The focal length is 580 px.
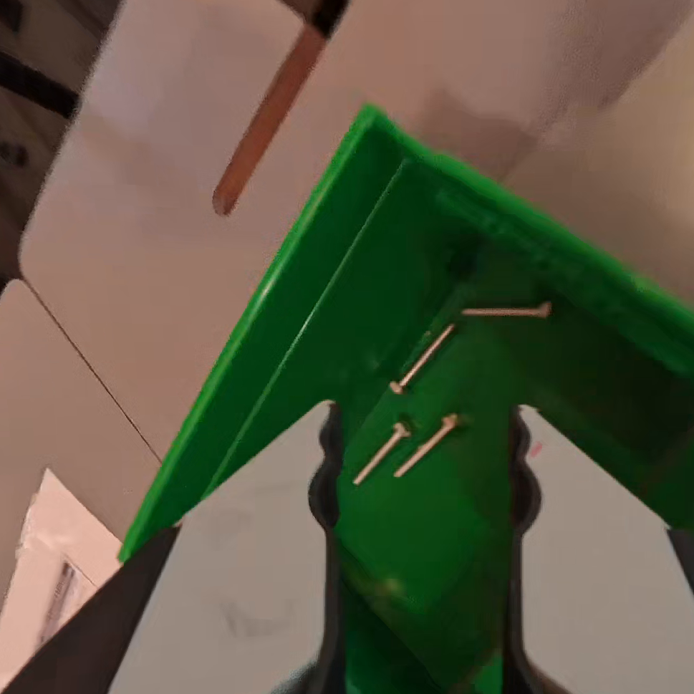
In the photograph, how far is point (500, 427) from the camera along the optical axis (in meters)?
0.266

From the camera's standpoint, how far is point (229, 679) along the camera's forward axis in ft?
0.214

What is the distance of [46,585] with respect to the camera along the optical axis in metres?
0.469

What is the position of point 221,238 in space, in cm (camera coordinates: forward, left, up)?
(39.3, 7.2, 6.0)

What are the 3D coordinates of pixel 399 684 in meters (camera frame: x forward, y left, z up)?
(0.252, -0.026, -0.164)

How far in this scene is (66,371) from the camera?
18.67 inches

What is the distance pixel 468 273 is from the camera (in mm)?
287

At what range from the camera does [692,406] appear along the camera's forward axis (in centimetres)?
21.8

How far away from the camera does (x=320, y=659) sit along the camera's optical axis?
0.066 metres

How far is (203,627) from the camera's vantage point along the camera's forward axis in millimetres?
73

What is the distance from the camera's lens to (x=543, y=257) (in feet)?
0.660

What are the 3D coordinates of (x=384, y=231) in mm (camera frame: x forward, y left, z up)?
(243, -18, 42)
